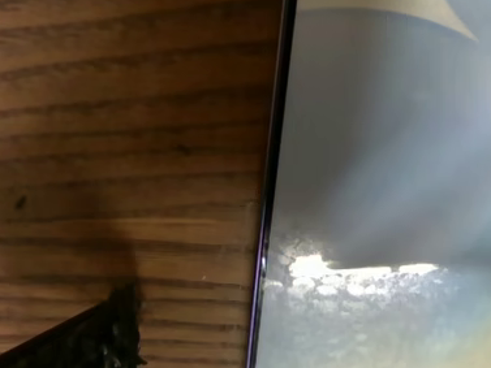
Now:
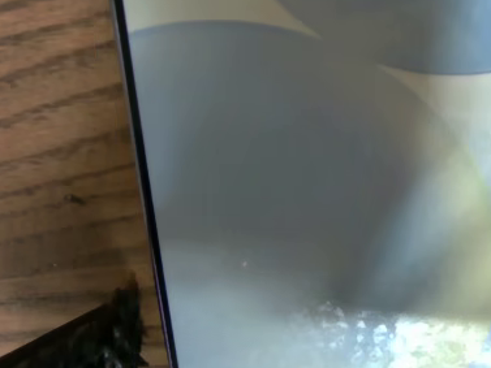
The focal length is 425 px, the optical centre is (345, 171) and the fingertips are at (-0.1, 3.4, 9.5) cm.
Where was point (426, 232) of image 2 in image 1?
out of view
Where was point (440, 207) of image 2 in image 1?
out of view
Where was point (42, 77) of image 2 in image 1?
[184, 21]
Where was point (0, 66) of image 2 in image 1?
[143, 4]
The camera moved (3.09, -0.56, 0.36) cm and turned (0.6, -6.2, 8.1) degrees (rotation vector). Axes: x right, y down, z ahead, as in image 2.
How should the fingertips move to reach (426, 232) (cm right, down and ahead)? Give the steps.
Match in image 1: out of view, so can't triangulate
Depth by eye ≈ 8.1 cm
Right of the camera = (x − centre x) × depth ÷ focal length = (426 − 345) × 8.1 ÷ 425 = 1.5 cm
Down from the camera = (y − centre y) × depth ÷ focal length = (232 − 171) × 8.1 ÷ 425 = 1.2 cm
From the fingertips = (right, down, depth) − fingertips = (1.5, 1.2, 8.1) − (-0.1, 3.4, 9.5) = (1.6, -2.2, -1.4) cm
Between the fingers? no
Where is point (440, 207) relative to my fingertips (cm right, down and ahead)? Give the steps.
Match in image 1: out of view, so can't triangulate
Depth by eye ≈ 7.9 cm
Right of the camera = (x − centre x) × depth ÷ focal length = (440 − 345) × 7.9 ÷ 425 = 1.8 cm
Down from the camera = (y − centre y) × depth ÷ focal length = (207 − 171) × 7.9 ÷ 425 = 0.7 cm
From the fingertips = (right, down, depth) − fingertips = (1.8, 0.7, 7.9) − (-0.1, 3.4, 9.5) = (1.9, -2.7, -1.6) cm
Between the fingers? no
